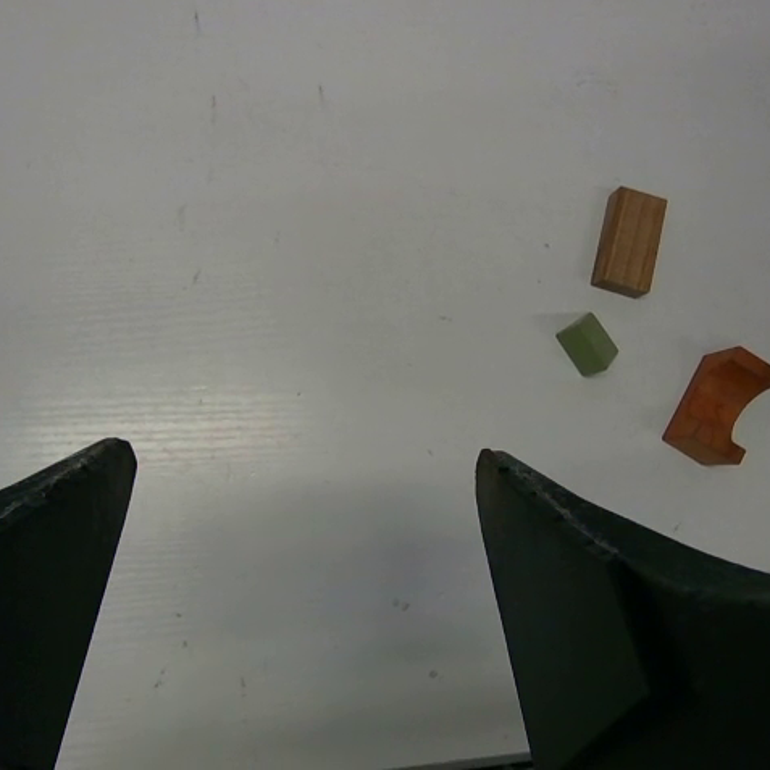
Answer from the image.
- Width of the brown block near (628, 244) please.
- A grasp on the brown block near (628, 244) requires a jaw opening of about 0.033 metres.
- Could you tell me whether the olive-green block near (586, 341) would fit into a gap 0.01 metres wide?
- nope
- What is the distance between the camera and the olive-green block near (586, 341)?
- In this image, the depth of the olive-green block near (586, 341) is roughly 0.359 metres.
- How long is the brown block near (628, 244) from one end to the other?
- The true length of the brown block near (628, 244), not its pixel size, is 0.062 metres.
- How far back from the lens is the brown block near (628, 244)?
- Seen from the camera, the brown block near (628, 244) lies at a depth of 0.364 metres.
